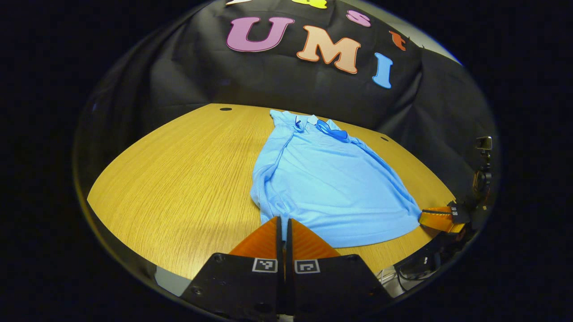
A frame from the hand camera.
Can you tell me whether the spot at pixel column 334, row 115 or the spot at pixel column 207, row 159 is closer to the camera? Reply in plain English.

The spot at pixel column 207, row 159 is closer.

Estimate the distance between the camera and the light blue polo shirt seen at column 331, row 183. In metres, please. Reply in plain English.

Around 0.236 m.

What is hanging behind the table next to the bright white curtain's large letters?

The cloth behind the table is black, not bright white, and the things on it are colourful letters.

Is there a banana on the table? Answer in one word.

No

How much distance separates the camera from the wooden table seen at column 179, row 179? In metres, please. Reply in plain English.

0.176 m from the camera.

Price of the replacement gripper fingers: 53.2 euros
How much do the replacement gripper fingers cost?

The replacement gripper fingers cost 53.2 euros.

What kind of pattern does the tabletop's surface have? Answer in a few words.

A wood grain pattern.

